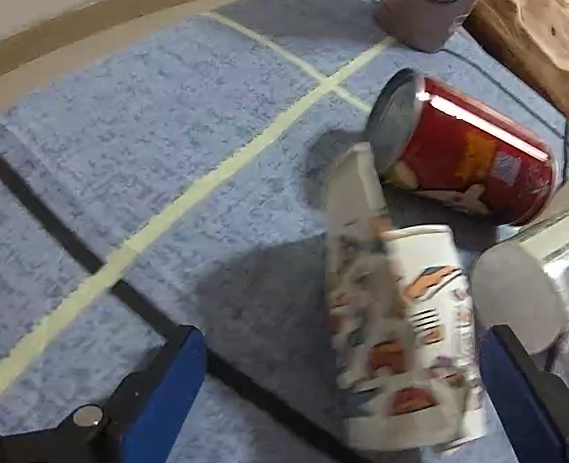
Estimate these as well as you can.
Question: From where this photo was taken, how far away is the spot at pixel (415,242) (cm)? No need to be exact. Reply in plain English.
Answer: The spot at pixel (415,242) appears at a camera distance of 11 centimetres.

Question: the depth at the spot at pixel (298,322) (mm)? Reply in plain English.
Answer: The spot at pixel (298,322) is at a depth of 137 millimetres.

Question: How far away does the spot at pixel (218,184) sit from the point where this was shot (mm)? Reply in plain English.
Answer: The estimated depth of the spot at pixel (218,184) from the camera is 158 millimetres.

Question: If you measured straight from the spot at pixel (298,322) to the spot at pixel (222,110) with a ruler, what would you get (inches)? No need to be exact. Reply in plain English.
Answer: The spot at pixel (222,110) lies at a distance from the spot at pixel (298,322) of about 4 inches.

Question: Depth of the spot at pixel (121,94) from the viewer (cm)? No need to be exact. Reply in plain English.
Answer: In this image, the depth of the spot at pixel (121,94) is roughly 17 centimetres.

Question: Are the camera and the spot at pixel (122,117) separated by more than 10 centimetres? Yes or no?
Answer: yes

